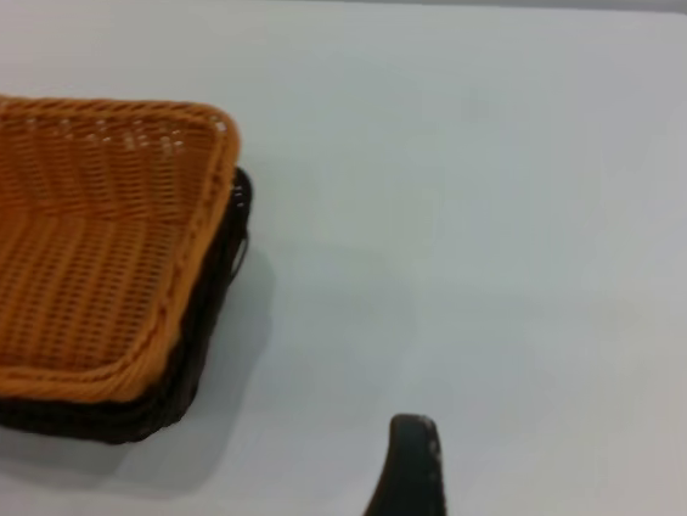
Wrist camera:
Tell me the distance between the camera and the black basket at (192, 355). Reply in plain English.
The depth of the black basket at (192, 355) is 44.1 centimeters.

How far from the camera would you say the brown basket at (66, 234) is? Reply in plain English.
In this image, the depth of the brown basket at (66, 234) is roughly 53.7 centimeters.

Of the two, the surface at (395, 72) and the surface at (553, 324), which one is farther back? Reply in plain English.
For the surface at (395, 72) versus the surface at (553, 324), the deeper object is the surface at (395, 72).

Which object has the greater depth, the surface at (595, 218) or the surface at (296, 408)? Reply in plain English.
Out of the surface at (595, 218) and the surface at (296, 408), the one further from the camera is the surface at (595, 218).

Guess how far the surface at (204, 27) is from the lens. Reply in plain English.
From the viewpoint of this photo, the surface at (204, 27) is 75.4 centimeters away.

How far off is the surface at (493, 117) from whoever took this picture? Reply in plain English.
The surface at (493, 117) lies at roughly 66.6 centimeters from the camera.

